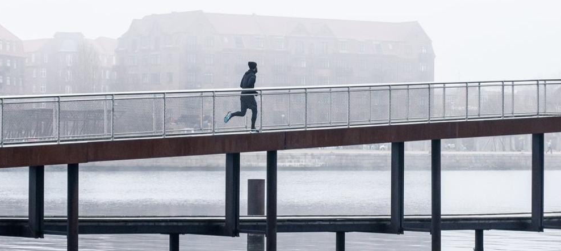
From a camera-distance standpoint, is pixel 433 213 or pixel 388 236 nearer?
pixel 433 213

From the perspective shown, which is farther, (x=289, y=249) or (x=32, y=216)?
(x=289, y=249)

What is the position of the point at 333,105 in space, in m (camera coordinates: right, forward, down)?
(1.32, 27.18, -0.51)

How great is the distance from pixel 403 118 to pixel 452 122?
133cm

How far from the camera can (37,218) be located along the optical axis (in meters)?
24.8

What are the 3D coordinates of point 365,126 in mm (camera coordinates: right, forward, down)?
(2133, 27460, 28)

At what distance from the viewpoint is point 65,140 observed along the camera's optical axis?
2313 cm

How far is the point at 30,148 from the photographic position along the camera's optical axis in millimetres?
22252

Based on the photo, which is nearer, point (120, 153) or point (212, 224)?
point (120, 153)

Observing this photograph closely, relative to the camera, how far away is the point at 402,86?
28365 mm

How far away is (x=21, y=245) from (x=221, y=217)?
71.9ft

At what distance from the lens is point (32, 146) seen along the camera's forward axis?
2228cm

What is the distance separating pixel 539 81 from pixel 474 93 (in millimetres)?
2309

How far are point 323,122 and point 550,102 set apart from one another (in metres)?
7.34

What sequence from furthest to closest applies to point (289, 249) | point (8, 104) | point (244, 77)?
point (289, 249)
point (244, 77)
point (8, 104)

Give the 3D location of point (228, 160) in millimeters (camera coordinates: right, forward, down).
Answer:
(-1293, 27055, 862)

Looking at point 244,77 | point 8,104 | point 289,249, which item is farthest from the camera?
point 289,249

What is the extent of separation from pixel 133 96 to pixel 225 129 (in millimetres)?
2542

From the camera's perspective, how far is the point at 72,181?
23900 millimetres

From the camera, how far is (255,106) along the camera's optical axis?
2588 centimetres

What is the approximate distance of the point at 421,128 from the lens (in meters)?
28.3

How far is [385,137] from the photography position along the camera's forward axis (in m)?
27.8

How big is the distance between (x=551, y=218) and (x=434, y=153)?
18.5 feet
